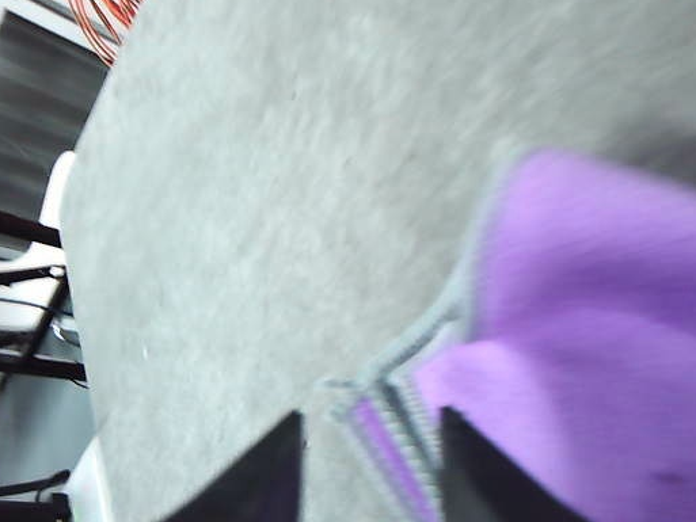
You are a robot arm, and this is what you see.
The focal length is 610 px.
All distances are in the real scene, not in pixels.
### What distance is there between pixel (361, 491) and pixel (679, 134)? Roughly is fine.
150 millimetres

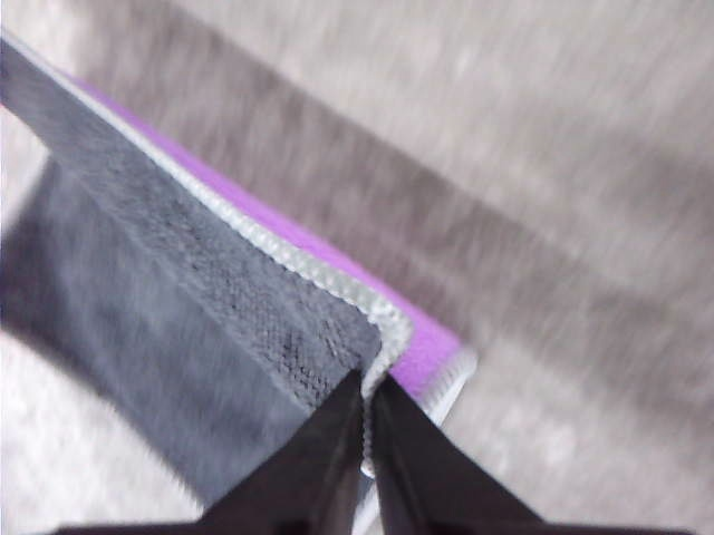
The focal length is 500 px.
### What distance is there between pixel (124, 431) and pixel (405, 182)? Roughly is fine.
189 millimetres

